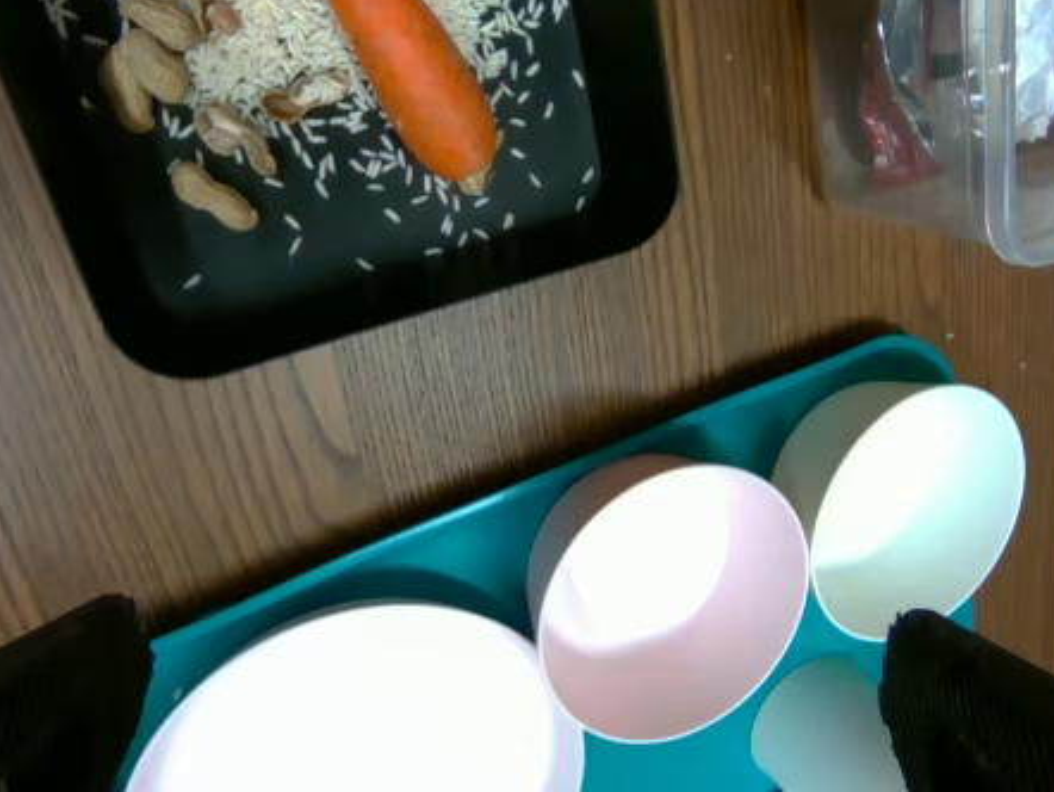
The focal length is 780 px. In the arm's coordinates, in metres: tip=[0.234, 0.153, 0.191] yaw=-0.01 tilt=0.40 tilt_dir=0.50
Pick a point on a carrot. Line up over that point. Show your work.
Carrot: at (432, 96)
Where the gripper would land: (334, 341)
Offset right in the image ≈ 0.033 m
Offset up in the image ≈ 0.075 m
Image right, in the arm's axes = (cos(yaw), sin(yaw)) = (cos(-0.01), sin(-0.01)) = (1.000, -0.010)
Image up, in the arm's axes = (-sin(yaw), cos(yaw)) = (0.010, 1.000)
Move = offset right * image right + offset up * image up = 0.033 * (1.000, -0.010) + 0.075 * (0.010, 1.000) = (0.034, 0.075) m
Goal = tip + move = (0.234, 0.153) + (0.034, 0.075) = (0.268, 0.228) m
Distance to move = sqrt(0.034^2 + 0.075^2) = 0.082 m
Already lined up (within 0.02 m)? 0.082 >= 0.02, so no
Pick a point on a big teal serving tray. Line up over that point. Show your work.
Big teal serving tray: at (454, 561)
Where the gripper would land: (334, 341)
Offset right in the image ≈ 0.046 m
Offset up in the image ≈ -0.101 m
Image right, in the arm's axes = (cos(yaw), sin(yaw)) = (cos(-0.01), sin(-0.01)) = (1.000, -0.010)
Image up, in the arm's axes = (-sin(yaw), cos(yaw)) = (0.010, 1.000)
Move = offset right * image right + offset up * image up = 0.046 * (1.000, -0.010) + (-0.101) * (0.010, 1.000) = (0.045, -0.101) m
Goal = tip + move = (0.234, 0.153) + (0.045, -0.101) = (0.279, 0.052) m
Distance to move = sqrt(0.045^2 + (-0.101)^2) = 0.111 m
Already lined up (within 0.02 m)? 0.111 >= 0.02, so no
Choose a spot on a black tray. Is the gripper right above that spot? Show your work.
Black tray: at (280, 299)
Where the gripper would land: (334, 341)
Offset right in the image ≈ -0.014 m
Offset up in the image ≈ 0.010 m
Image right, in the arm's axes = (cos(yaw), sin(yaw)) = (cos(-0.01), sin(-0.01)) = (1.000, -0.010)
Image up, in the arm's axes = (-sin(yaw), cos(yaw)) = (0.010, 1.000)
Move = offset right * image right + offset up * image up = -0.014 * (1.000, -0.010) + 0.010 * (0.010, 1.000) = (-0.014, 0.010) m
Goal = tip + move = (0.234, 0.153) + (-0.014, 0.010) = (0.220, 0.163) m
Distance to move = sqrt((-0.014)^2 + 0.010^2) = 0.017 m
Lined up (within 0.02 m)? 0.017 < 0.02, so yes
